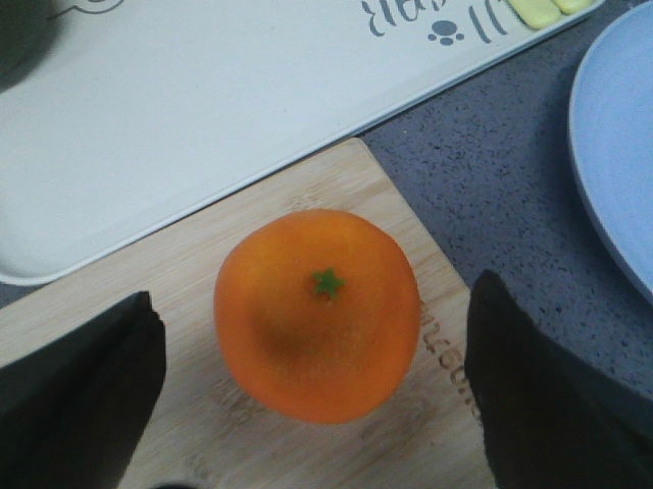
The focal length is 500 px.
Question: which way would the plate at (610, 107) have to go, left or right, to be in the middle of the frame horizontally?
Answer: left

Question: To head to the plate at (610, 107), should the orange at (316, 301) move down or up in the image?
Answer: up

Question: Does the width of the orange at (316, 301) fall short of 28 millimeters? Answer yes or no.
Answer: no

